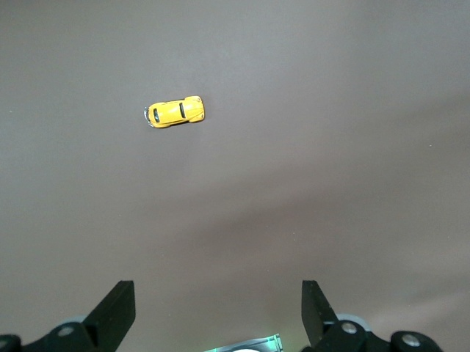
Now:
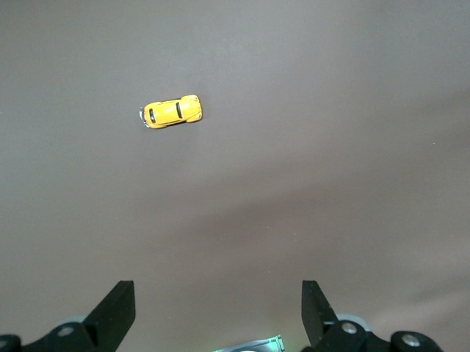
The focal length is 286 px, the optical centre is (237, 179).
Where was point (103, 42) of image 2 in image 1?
[110, 44]
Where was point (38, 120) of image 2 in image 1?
[46, 118]
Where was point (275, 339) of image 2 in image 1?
[274, 337]
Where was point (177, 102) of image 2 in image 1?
[180, 102]
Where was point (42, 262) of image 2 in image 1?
[46, 258]
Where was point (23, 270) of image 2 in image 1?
[27, 265]
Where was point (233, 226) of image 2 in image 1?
[233, 225]
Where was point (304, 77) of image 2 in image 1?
[304, 80]
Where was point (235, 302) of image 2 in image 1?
[234, 300]
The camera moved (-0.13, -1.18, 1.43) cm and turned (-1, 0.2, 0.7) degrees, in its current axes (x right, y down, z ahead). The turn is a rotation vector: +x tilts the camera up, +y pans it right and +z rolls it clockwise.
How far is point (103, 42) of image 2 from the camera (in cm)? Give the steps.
Same point in image 1: (110, 44)
Lens distortion: small
With the camera's turn undone = (110, 44) rotated by (1, -0.2, -0.7) degrees = (106, 39)
Shift in x = 106 − 103 = 3 px, too small to triangulate
Depth ≈ 50.9 cm
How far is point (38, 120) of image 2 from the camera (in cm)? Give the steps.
Same point in image 1: (46, 118)
Lens distortion: small
With the camera's turn undone = (46, 118) rotated by (1, -0.2, -0.7) degrees = (43, 115)
Shift in x = 43 − 38 = 5 px, too small to triangulate
Depth ≈ 53.3 cm
